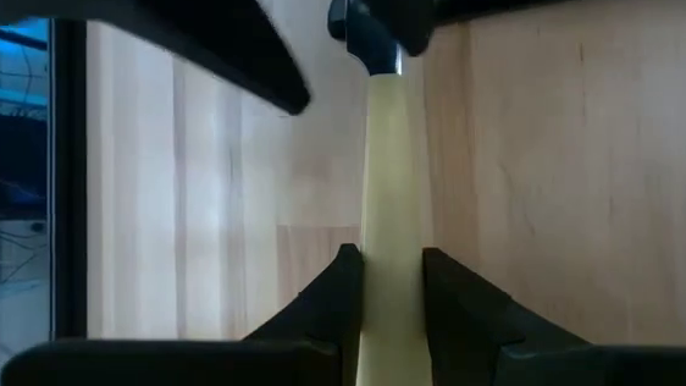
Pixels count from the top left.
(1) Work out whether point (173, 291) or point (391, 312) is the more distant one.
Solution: point (173, 291)
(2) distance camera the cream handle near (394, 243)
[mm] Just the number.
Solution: 102
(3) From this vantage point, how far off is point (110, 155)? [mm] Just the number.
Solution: 288
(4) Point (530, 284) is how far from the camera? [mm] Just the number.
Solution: 104
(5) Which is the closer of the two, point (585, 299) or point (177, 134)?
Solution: point (585, 299)
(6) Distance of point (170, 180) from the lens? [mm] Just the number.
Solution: 232
